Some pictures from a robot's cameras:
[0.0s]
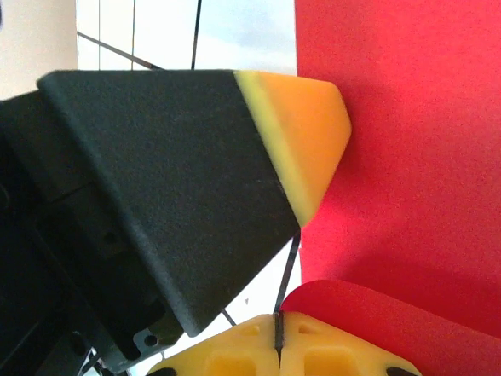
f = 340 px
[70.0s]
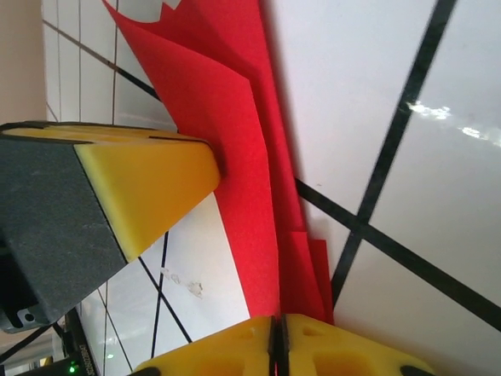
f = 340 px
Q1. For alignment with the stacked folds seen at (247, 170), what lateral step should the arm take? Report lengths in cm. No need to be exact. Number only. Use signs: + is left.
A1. 1

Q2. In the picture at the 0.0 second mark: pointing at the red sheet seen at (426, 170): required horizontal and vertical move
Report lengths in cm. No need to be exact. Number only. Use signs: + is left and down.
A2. (-4, -4)

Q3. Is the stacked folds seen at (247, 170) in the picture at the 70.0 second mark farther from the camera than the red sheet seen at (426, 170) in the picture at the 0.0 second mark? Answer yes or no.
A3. Yes

